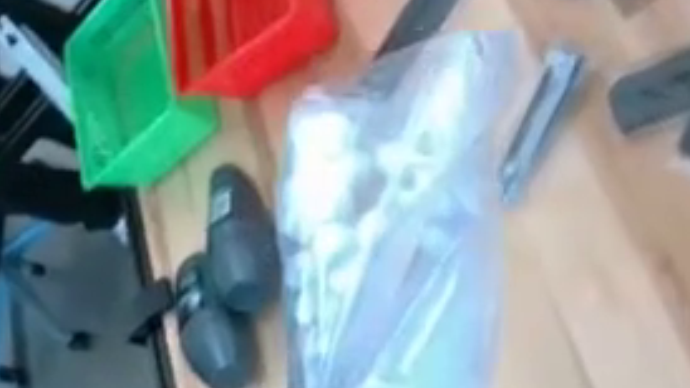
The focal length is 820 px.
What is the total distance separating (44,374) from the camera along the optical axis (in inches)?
83.99

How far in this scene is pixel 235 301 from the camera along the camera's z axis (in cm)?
50.5

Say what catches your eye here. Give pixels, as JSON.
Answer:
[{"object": "clear bag", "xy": [386, 207]}]

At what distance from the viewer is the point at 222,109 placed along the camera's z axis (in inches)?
24.27

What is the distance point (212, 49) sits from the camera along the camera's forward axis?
598mm

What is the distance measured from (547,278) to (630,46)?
4.65 inches

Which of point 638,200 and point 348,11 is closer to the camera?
point 638,200

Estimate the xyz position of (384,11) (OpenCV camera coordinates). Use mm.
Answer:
(22, -113, 539)

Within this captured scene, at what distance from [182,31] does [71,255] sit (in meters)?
1.74

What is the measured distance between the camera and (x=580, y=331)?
0.40 meters

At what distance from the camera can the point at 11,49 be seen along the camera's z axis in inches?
26.32

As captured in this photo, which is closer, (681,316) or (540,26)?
(681,316)

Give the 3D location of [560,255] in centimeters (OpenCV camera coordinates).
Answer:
(10.3, 3.1, 41.9)

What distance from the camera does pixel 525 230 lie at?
43.5 cm

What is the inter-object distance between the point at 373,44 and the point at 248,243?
0.15 m

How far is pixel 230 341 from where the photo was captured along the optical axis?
19.78 inches

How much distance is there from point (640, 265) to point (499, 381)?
0.284 ft

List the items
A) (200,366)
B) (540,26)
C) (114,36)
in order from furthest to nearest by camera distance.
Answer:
(114,36), (200,366), (540,26)
